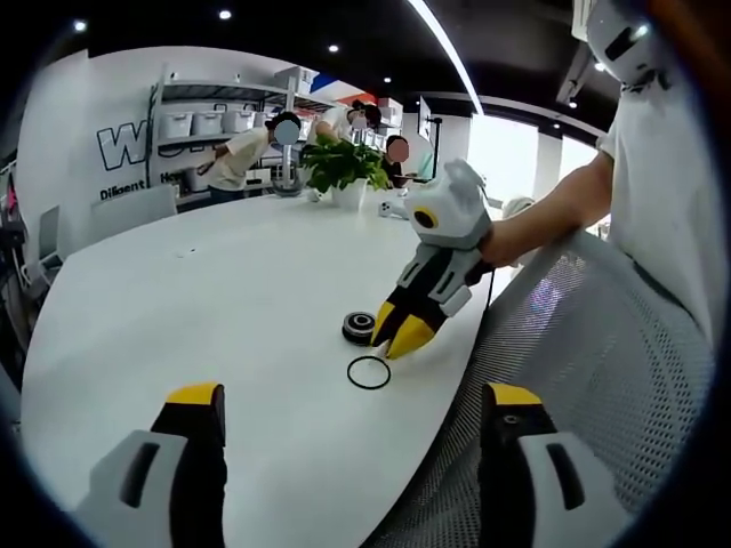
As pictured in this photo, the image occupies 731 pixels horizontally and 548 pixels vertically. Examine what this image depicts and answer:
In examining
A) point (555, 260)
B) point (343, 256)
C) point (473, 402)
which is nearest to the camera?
point (473, 402)

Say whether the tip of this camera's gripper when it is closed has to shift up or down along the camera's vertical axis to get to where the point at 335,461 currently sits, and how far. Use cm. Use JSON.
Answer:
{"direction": "down", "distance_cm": 8.0}

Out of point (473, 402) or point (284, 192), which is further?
point (284, 192)

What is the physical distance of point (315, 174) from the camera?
0.882 m

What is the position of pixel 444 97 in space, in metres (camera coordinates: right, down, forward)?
(1.840, -3.953, 3.956)

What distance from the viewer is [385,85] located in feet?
12.215

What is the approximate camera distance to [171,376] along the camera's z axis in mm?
180

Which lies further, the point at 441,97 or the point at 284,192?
the point at 441,97

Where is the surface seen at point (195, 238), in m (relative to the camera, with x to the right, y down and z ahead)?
(-0.463, -0.112, 0.557)

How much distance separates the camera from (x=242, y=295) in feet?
1.094

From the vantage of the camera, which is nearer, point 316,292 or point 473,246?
point 473,246

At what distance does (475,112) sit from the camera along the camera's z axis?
4.128m

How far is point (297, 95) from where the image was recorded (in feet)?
7.039

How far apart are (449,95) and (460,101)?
0.565 meters

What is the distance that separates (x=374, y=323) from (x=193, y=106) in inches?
118.45

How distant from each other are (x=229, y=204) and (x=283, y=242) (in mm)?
677

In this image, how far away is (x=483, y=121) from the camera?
4.132 meters

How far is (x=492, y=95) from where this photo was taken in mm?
3145

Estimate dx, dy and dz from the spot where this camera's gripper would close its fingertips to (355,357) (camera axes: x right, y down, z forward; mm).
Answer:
(-9, 27, 133)

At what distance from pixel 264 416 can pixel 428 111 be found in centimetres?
258.1

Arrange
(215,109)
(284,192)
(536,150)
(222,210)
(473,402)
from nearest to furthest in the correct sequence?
(473,402), (222,210), (284,192), (215,109), (536,150)

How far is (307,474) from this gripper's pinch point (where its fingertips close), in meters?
0.096

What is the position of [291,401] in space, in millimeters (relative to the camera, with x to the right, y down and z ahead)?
(-62, 110, 190)

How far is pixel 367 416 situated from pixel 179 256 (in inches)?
20.62

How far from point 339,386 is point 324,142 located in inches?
36.83

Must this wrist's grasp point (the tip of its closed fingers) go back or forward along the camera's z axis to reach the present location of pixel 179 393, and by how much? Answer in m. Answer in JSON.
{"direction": "back", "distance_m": 0.041}

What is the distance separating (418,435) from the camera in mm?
166
